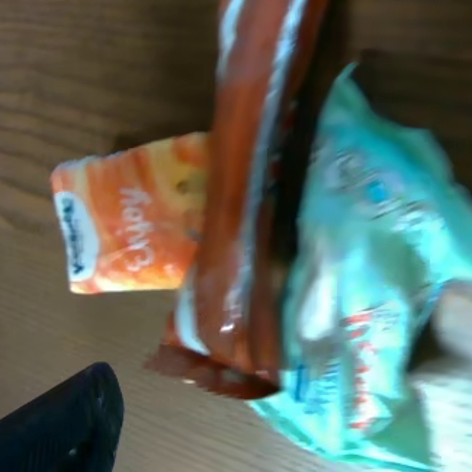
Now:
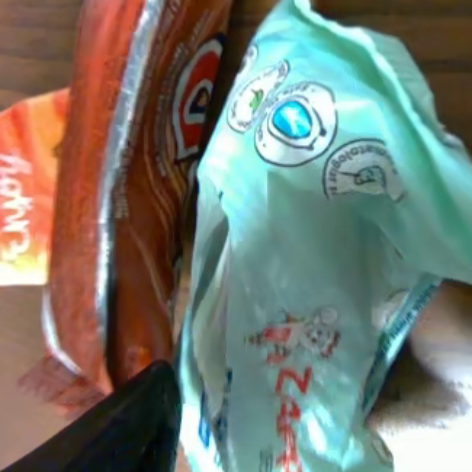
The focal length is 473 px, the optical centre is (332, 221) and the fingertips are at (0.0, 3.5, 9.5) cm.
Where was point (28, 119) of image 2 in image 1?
[149, 161]
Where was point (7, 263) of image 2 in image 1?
[132, 274]
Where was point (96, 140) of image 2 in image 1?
[237, 189]
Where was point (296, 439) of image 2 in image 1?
[367, 387]
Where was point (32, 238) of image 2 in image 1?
[156, 254]
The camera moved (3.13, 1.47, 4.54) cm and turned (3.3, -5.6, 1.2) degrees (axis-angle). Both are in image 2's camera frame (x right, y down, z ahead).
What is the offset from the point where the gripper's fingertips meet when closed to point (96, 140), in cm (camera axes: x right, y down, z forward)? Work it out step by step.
Same point in image 1: (237, 189)
Lens distortion: small
With the camera's turn undone = (237, 189) rotated by (-3.3, 5.6, -1.2) degrees = (284, 218)
Disparity in x = 284 - 96 = 188 px
Pixels from centre = 284 - 332 = -48 px
Depth = (focal length * move right - pixels from centre * move ahead) / disparity = (473 * 3.13 - (-48) * 4.54) / 188 = (1480.49 - (-217.92)) / 188 = 1698.41 / 188 = 9.0 cm
Right of the camera = (x - centre x) * depth / focal length = (96 - 332) * 9.0 / 473 = -4.5 cm
Down from the camera = (y - centre y) * depth / focal length = (140 - 221) * 9.0 / 473 = -1.5 cm
Offset = (right, down, depth) - fingertips = (-4.5, -1.5, 9.0) - (0.0, 3.5, 9.5) = (-4.5, -5.0, -0.5) cm
Between the fingers? no
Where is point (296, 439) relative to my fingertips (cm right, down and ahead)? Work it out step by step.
Same point in image 1: (367, 387)
Lens distortion: small
With the camera's turn undone = (367, 387) rotated by (-3.3, 5.6, -1.2) degrees = (419, 419)
Disparity in x = 419 - 296 = 123 px
Pixels from centre = 419 - 332 = 87 px
Depth = (focal length * move right - pixels from centre * move ahead) / disparity = (473 * 3.13 - 87 * 4.54) / 123 = (1480.49 - 394.98) / 123 = 1085.51 / 123 = 8.8 cm
Right of the camera = (x - centre x) * depth / focal length = (296 - 332) * 8.8 / 473 = -0.7 cm
Down from the camera = (y - centre y) * depth / focal length = (439 - 221) * 8.8 / 473 = 4.1 cm
Offset = (right, down, depth) - fingertips = (-0.7, 4.1, 8.8) - (0.0, 3.5, 9.5) = (-0.7, 0.6, -0.7) cm
Between the fingers? yes
